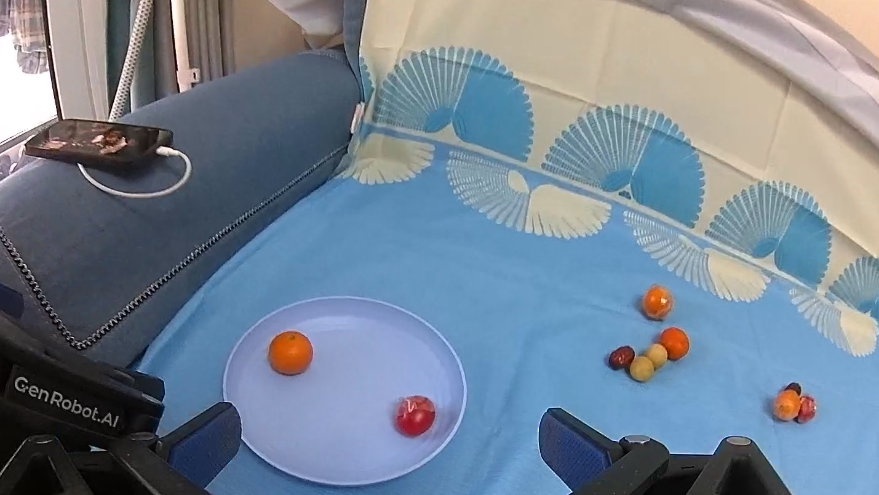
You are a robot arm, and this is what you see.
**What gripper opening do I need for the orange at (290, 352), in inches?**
1.6in

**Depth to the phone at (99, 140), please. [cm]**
36.5cm

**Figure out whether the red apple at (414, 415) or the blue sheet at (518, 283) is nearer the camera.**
The red apple

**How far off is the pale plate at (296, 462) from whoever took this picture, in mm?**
325mm

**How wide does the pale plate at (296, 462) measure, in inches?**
7.8in

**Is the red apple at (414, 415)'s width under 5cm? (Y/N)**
Y

